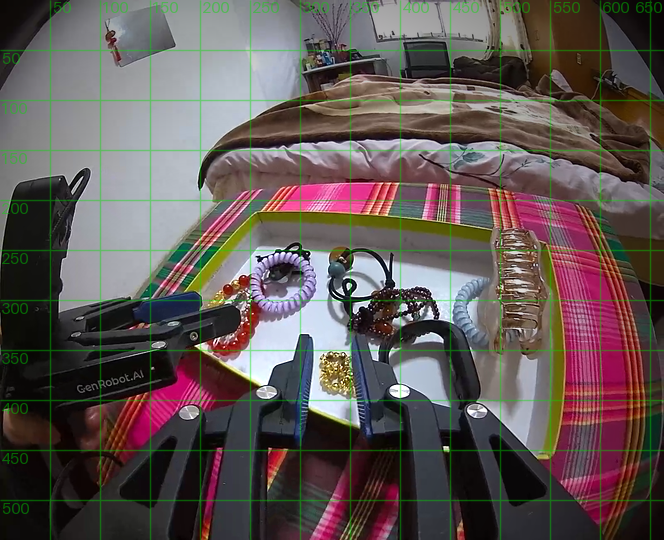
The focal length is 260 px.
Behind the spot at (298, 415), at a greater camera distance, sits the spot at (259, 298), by 128 millimetres.
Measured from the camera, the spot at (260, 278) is 207 millimetres away.
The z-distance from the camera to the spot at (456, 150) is 448 millimetres.
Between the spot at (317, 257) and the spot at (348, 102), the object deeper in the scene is the spot at (348, 102).
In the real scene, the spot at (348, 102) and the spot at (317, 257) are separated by 818 millimetres, point to point.
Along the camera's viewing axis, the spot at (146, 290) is 285 millimetres out.
